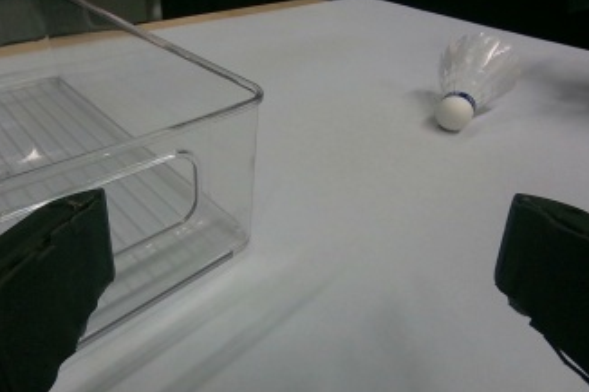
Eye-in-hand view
Question: Width across the white plastic shuttlecock, please. Answer in centimeters.
Answer: Approximately 6.7 cm

Question: Camera distance of the white plastic shuttlecock (centimeters)?
Answer: Approximately 30.2 cm

